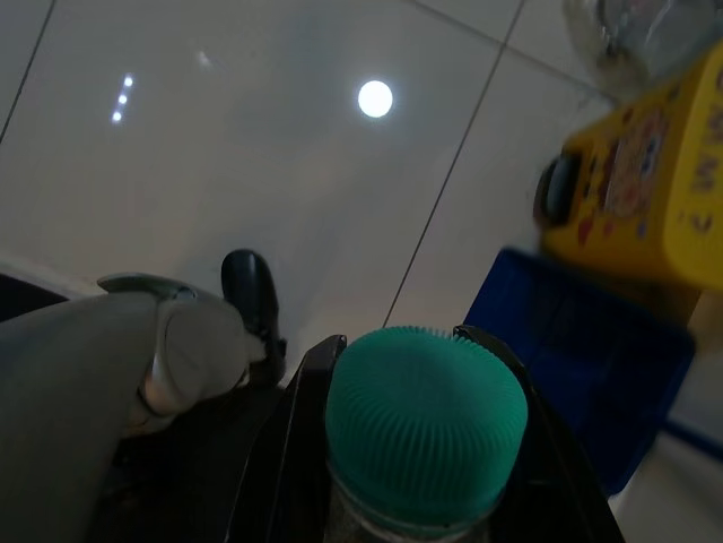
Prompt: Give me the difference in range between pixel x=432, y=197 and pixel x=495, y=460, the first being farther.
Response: around 59.4 cm

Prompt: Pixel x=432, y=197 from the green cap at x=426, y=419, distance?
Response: around 61.1 cm

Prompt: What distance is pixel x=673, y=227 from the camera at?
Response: around 40.9 cm

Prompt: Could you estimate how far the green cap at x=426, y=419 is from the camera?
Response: around 6.2 cm

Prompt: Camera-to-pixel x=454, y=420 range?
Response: around 6.2 cm

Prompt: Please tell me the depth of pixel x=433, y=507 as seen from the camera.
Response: around 6.1 cm

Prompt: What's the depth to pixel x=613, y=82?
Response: around 63.8 cm

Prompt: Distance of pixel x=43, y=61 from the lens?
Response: around 61.6 cm

